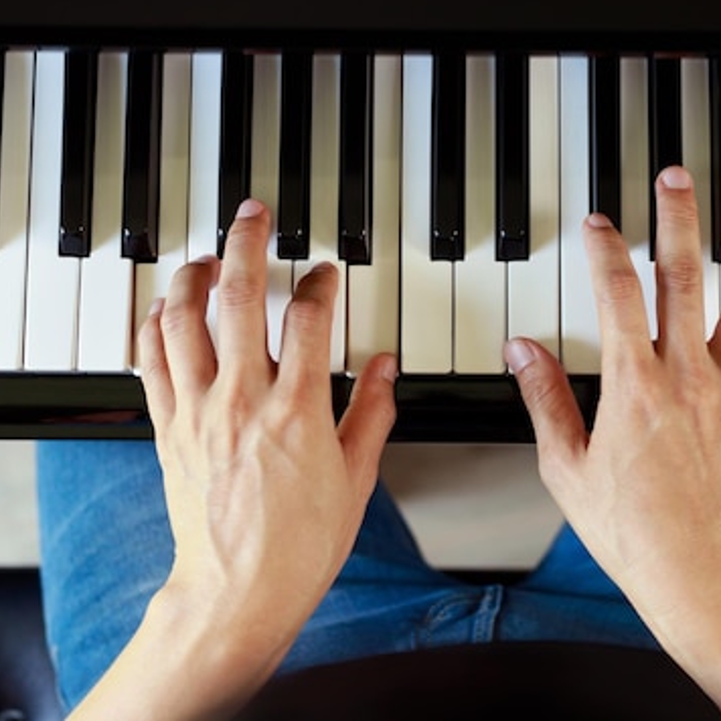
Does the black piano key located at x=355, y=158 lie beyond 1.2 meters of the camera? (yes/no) no
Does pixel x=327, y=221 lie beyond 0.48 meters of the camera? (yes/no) yes
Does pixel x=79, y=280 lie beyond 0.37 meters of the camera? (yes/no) yes
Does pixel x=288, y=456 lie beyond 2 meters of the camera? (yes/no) no
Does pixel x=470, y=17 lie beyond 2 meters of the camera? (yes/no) no
